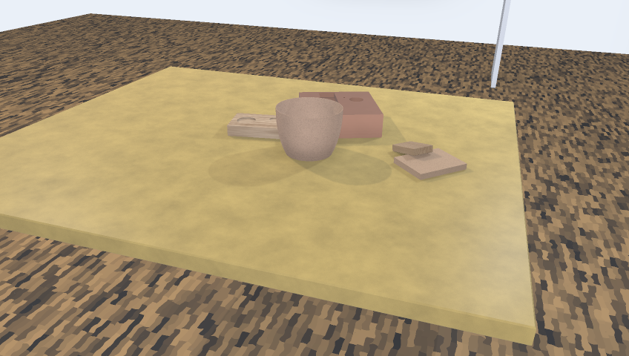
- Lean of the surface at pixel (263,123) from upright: 90 degrees
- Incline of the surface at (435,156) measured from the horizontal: 0 degrees
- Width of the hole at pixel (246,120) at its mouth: 4.3 centimeters
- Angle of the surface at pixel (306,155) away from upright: 21 degrees
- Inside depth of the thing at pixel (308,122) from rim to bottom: 9.6 centimeters
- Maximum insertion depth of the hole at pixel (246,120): 0.4 centimeters
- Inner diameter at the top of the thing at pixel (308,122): 13.4 centimeters
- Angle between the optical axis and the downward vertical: 64 degrees
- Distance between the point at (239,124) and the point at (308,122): 23.4 centimeters
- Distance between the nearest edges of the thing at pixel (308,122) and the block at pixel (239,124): 2.6 centimeters
